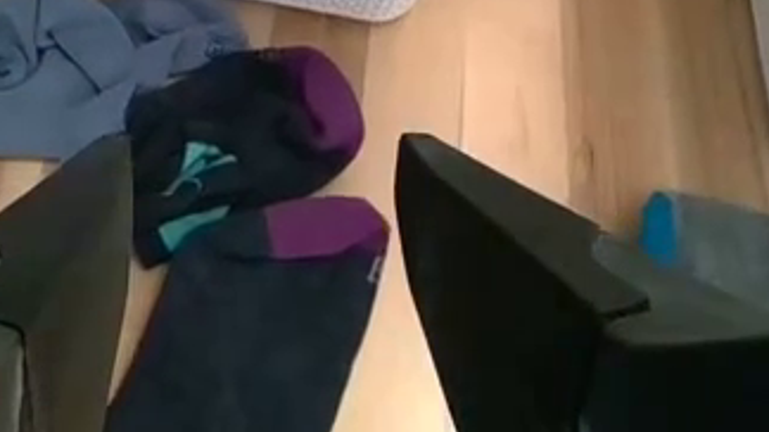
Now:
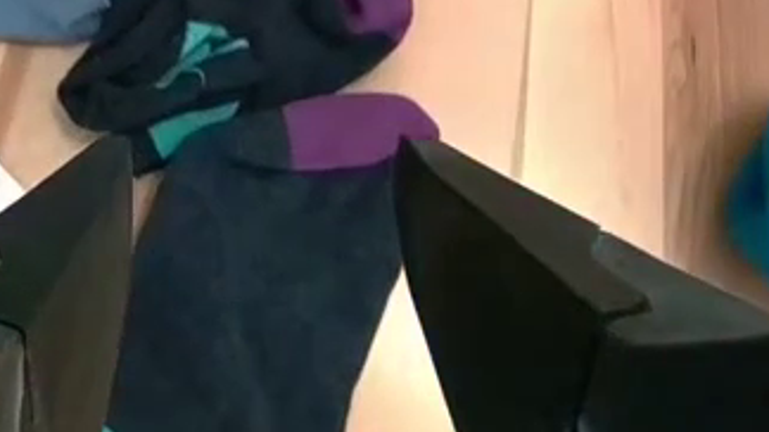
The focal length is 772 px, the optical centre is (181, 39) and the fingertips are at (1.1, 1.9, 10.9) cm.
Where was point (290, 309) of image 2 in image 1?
[273, 372]
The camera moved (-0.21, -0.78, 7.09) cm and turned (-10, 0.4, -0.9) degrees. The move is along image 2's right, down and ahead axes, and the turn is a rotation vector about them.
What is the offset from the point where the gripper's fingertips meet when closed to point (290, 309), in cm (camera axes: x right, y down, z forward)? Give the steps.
In image 1: (273, 372)
Lens distortion: small
Without the rotation = (273, 372) rotated by (10, -0.4, 0.9) degrees = (259, 223)
Parallax in y = 223 - 309 = -86 px
Pixels from centre = 223 - 39 = 184 px
Depth = (focal length * move down - pixels from centre * move ahead) / parallax = (772 * (-0.78) - 184 * 7.09) / (-86) = (-602.16 - 1304.56) / (-86) = -1906.72 / (-86) = 22.2 cm
Right of the camera = (x - centre x) * depth / focal length = (290 - 181) * 22.2 / 772 = 3.1 cm
Down from the camera = (y - centre y) * depth / focal length = (309 - 39) * 22.2 / 772 = 7.8 cm
From the fingertips = (right, down, depth) - fingertips = (3.1, 7.8, 22.2) - (1.1, 1.9, 10.9) = (2.0, 5.9, 11.3) cm
Would closing now pinch that exact spot? no
